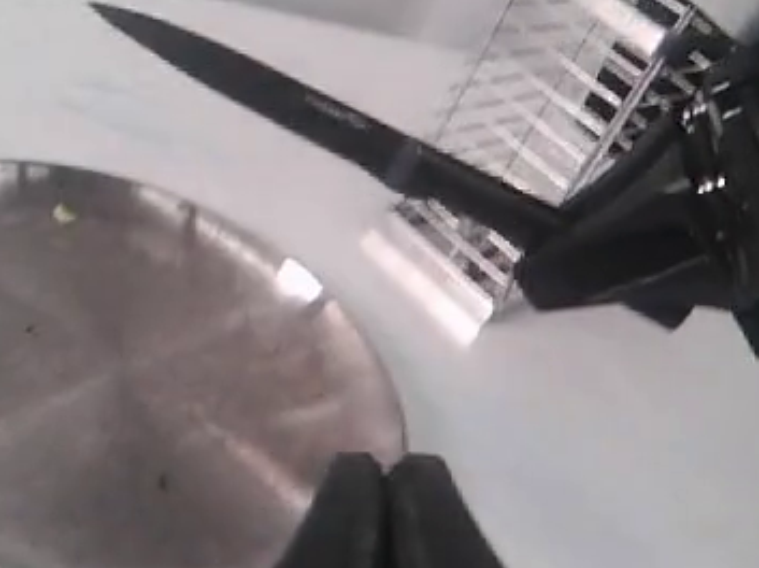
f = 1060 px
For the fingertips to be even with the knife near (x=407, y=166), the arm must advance 27.1 cm.
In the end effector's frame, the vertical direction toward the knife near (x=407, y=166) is down.
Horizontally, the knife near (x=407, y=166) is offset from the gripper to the right.
